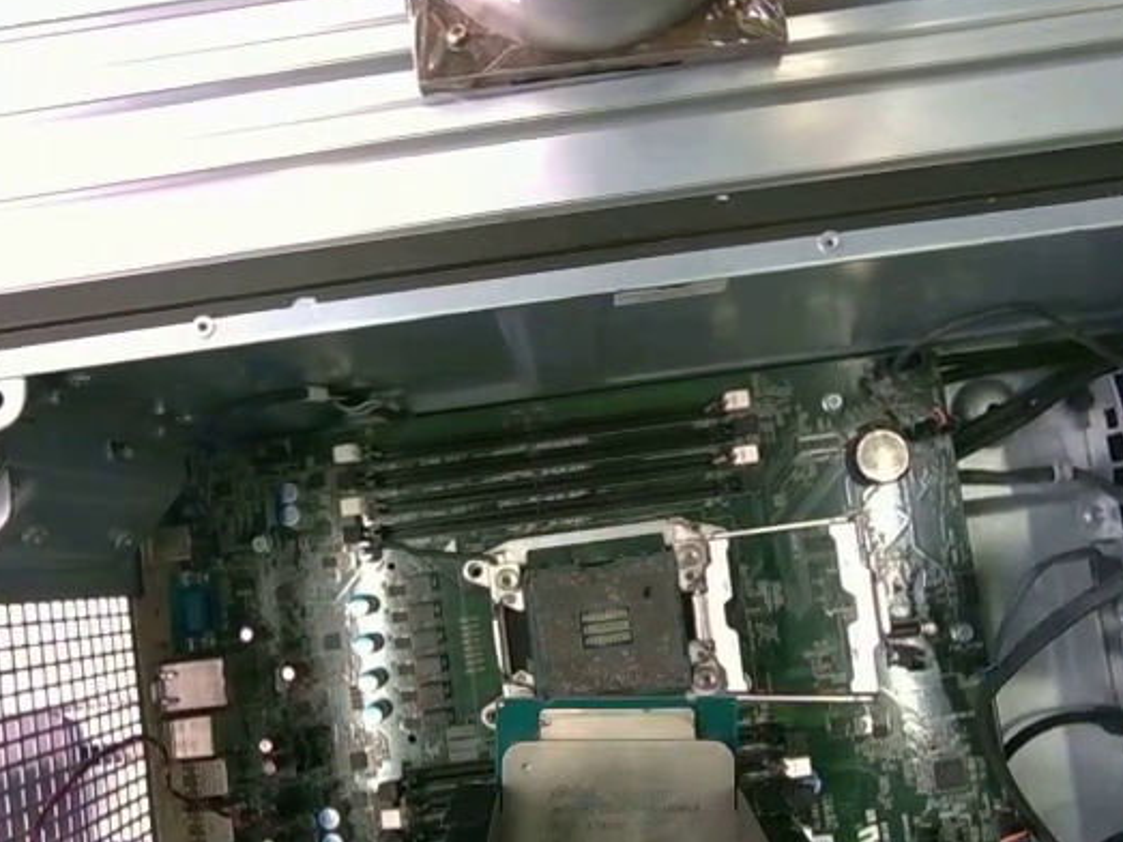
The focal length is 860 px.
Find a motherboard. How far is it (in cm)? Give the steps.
Pixel: (387, 574)
Opposite edges: (154, 690), (979, 627)
Size in the image = √((979 − 154)² + (690 − 627)²) = 827 px
Actual size ≈ 30.4 cm
Depth = focal length × actual size / size in the image = 860 × 30.4 / 827 = 31.6 cm
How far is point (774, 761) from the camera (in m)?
0.313
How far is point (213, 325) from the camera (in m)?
0.187
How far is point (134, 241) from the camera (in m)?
0.363
